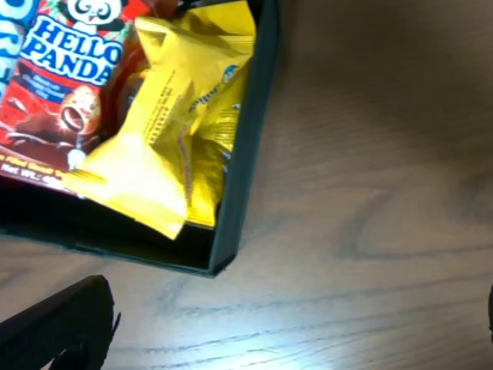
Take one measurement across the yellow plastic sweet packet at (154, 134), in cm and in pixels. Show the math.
Physical size: about 12.9 cm
Edge pixels: (119, 211), (215, 5)
Size in pixels = sqrt((215 - 119)^2 + (211 - 5)^2) = 227 px
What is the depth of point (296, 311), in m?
0.285
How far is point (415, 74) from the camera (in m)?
0.306
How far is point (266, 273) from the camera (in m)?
0.288
